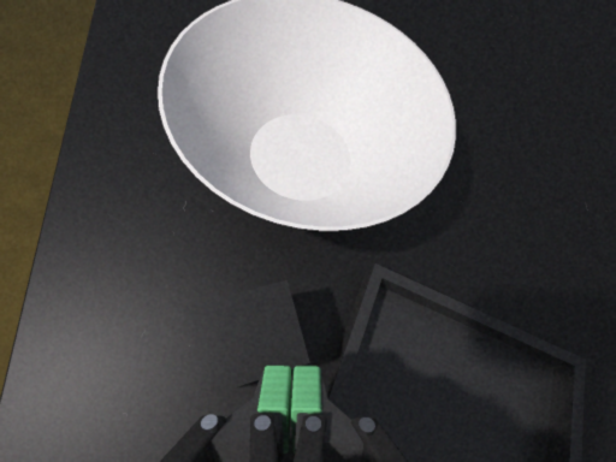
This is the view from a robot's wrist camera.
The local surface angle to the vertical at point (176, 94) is 32°.
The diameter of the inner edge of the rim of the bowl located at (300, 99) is 16.3 cm.
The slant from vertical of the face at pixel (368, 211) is 35°.
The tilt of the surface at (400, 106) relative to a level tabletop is 54°.
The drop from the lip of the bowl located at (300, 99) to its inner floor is 6.0 cm.
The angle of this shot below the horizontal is 66°.
